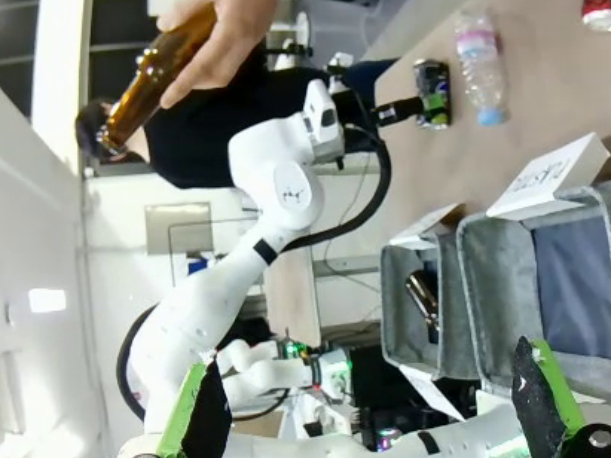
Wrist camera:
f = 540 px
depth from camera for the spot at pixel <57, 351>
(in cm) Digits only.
383.3
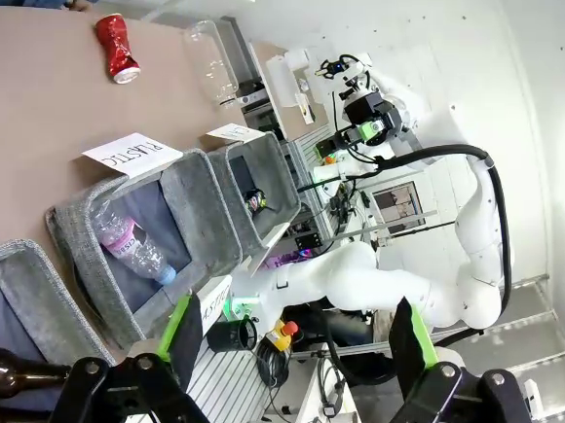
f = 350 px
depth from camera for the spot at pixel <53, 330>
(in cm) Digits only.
33.7
